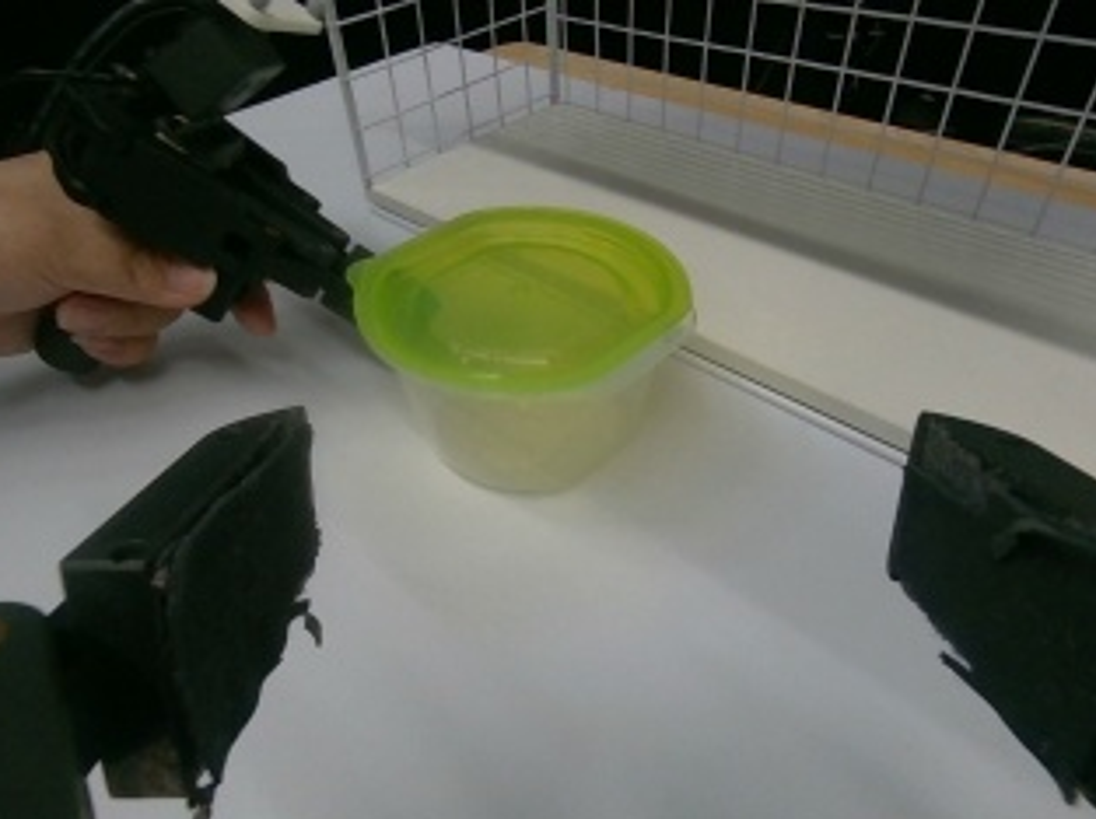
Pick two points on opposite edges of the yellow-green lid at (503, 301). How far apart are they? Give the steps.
Physical size ≈ 10.8 cm
Edge pixels: (359, 318), (686, 281)
Apparent size = sqrt((686 - 359)^2 + (318 - 281)^2) = 329 px
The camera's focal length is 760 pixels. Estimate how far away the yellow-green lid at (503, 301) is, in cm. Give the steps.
Depth = focal length * physical size / apparent size = 760 * 10.8 / 329 = 24.9 cm
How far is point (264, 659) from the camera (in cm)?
8.3
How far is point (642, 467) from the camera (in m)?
0.268
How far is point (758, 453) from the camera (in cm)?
27.0
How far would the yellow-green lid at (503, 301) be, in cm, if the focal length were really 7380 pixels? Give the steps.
Depth = focal length * physical size / apparent size = 7380 * 10.8 / 329 = 242.3 cm
